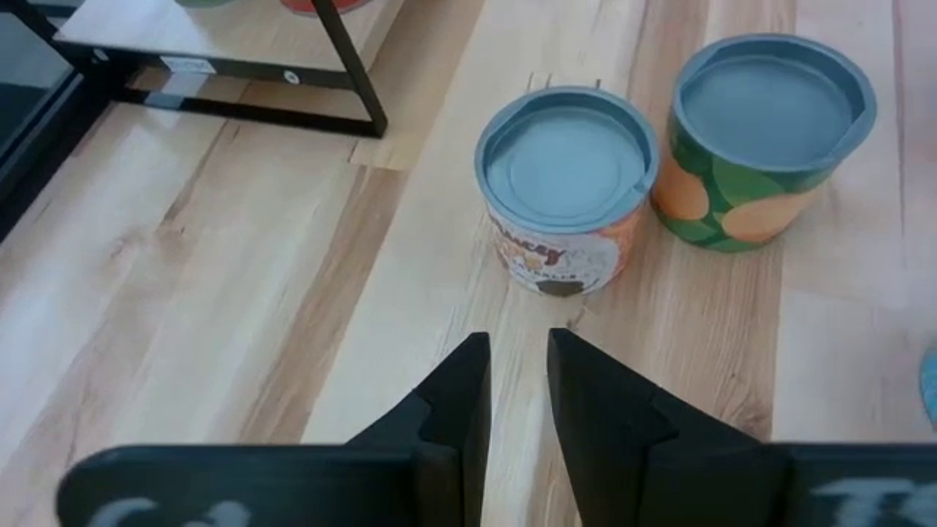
Before grasping the orange-labelled can at (565, 185), does the gripper need to go left? Return a boolean. false
What's the along-axis gap between the gripper tips and the orange-labelled can at (565, 185) (m)? Digits only. 0.077
Report the distance the green-and-orange can at (762, 139) lies ahead of the fingertips along the gripper's heading. (in m) Digits only. 0.076
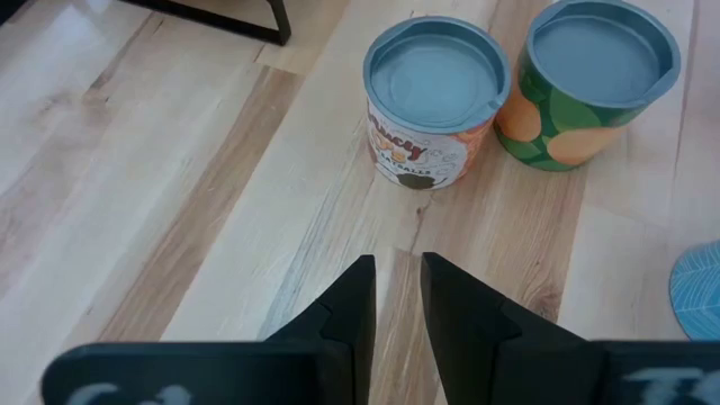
Before grasping the orange-labelled can at (433, 101), does the gripper need to go left? Return a boolean. false
What's the along-axis gap between the gripper tips and the orange-labelled can at (433, 101) (m)? Digits only. 0.073
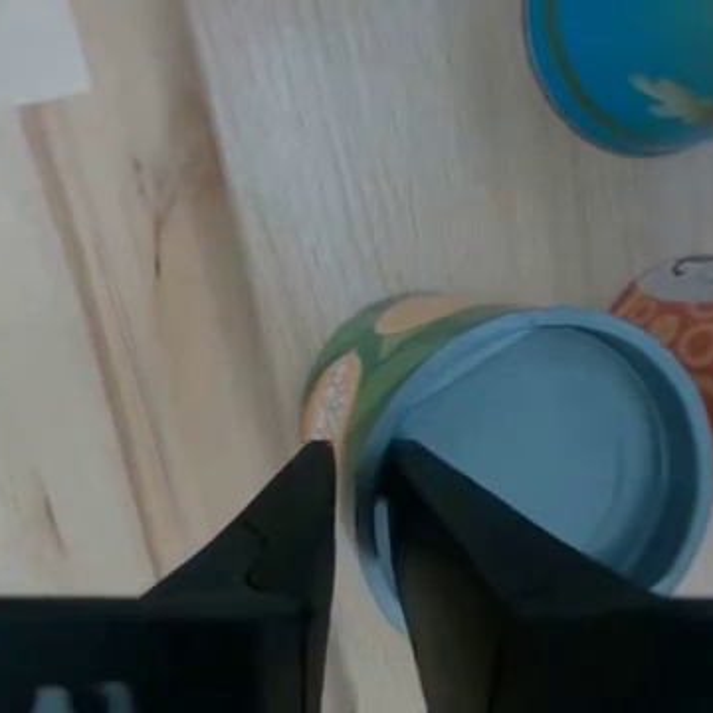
Before grasping the green can at (533, 446), does the gripper need to go left? Return a boolean. false
What's the along-axis gap between the gripper tips and the green can at (533, 446) (m)? Digits only. 0.006
